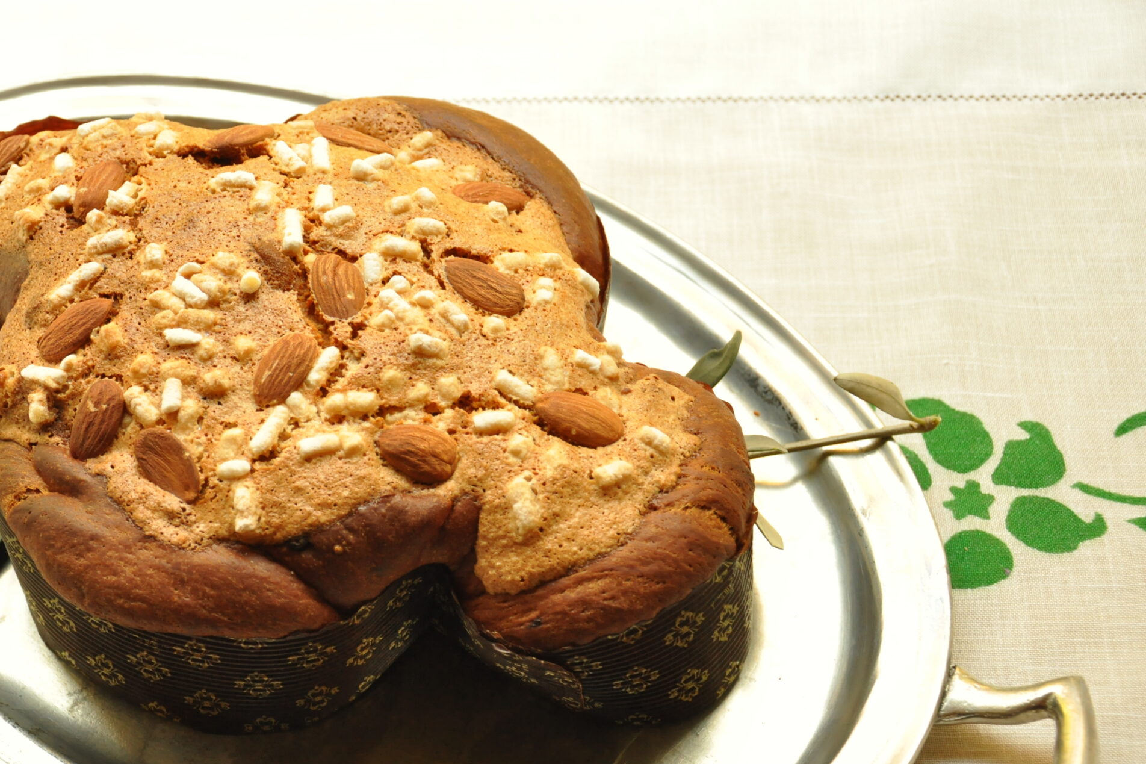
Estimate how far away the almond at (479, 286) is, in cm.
63.6
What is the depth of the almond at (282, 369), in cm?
64.6
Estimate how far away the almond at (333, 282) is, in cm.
66.3
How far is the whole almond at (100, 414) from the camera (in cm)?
62.4
